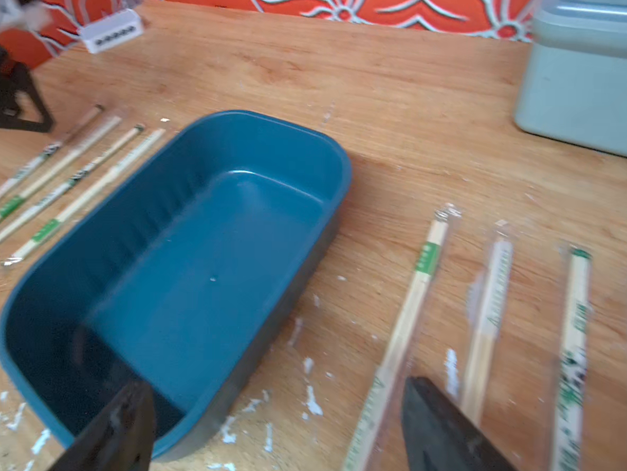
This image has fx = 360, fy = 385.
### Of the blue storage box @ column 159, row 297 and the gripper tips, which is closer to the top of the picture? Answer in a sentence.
The blue storage box @ column 159, row 297 is closer to the top edge than the gripper tips.

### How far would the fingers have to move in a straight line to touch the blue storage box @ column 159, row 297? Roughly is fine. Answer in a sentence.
The fingertips are 22 cm from the blue storage box @ column 159, row 297.

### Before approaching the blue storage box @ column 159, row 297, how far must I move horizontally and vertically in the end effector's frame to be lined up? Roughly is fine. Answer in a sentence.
To line the gripper up with the blue storage box @ column 159, row 297 in its own frame, it should move 10 cm to the left and 11 cm down.

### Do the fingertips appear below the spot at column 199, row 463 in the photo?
No.

